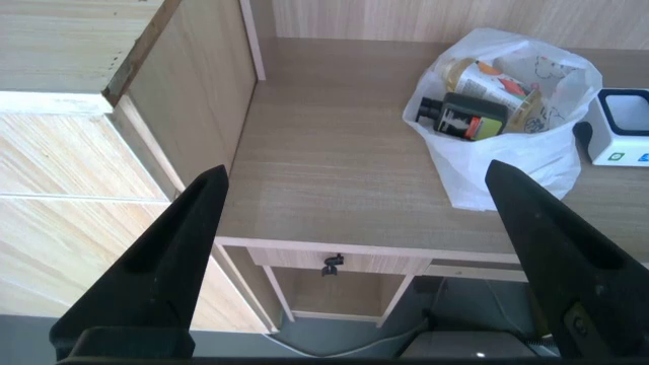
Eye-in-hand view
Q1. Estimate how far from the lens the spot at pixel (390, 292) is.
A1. That's 30.6 in.

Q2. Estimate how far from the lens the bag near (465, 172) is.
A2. That's 17.0 in.

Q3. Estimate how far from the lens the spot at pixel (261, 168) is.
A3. That's 20.0 in.

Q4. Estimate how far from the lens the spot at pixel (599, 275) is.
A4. That's 3.1 in.

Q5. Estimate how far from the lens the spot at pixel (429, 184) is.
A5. That's 19.3 in.

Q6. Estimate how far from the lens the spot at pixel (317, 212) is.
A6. That's 18.3 in.

